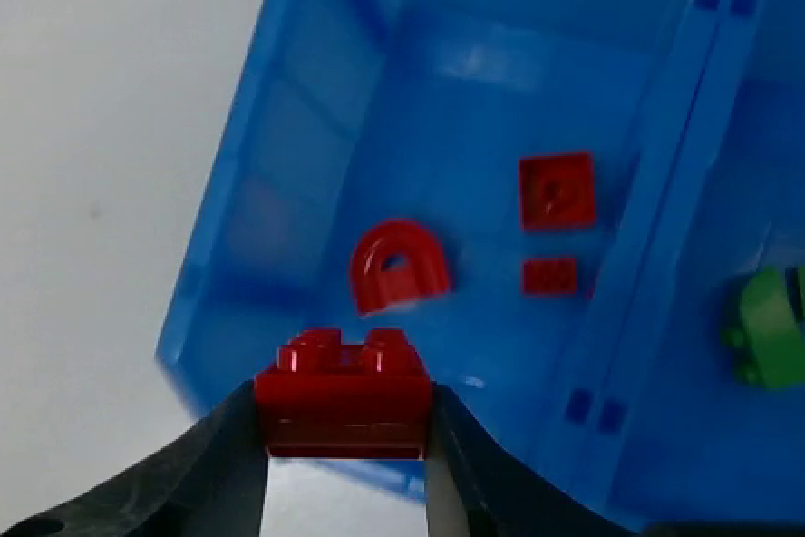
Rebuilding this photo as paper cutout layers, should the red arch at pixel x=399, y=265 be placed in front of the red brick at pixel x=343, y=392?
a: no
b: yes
a: no
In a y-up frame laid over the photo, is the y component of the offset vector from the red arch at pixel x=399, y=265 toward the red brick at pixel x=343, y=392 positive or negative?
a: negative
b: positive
a: negative
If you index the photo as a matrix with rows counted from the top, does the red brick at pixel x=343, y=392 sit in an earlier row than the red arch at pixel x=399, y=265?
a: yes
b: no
b: no
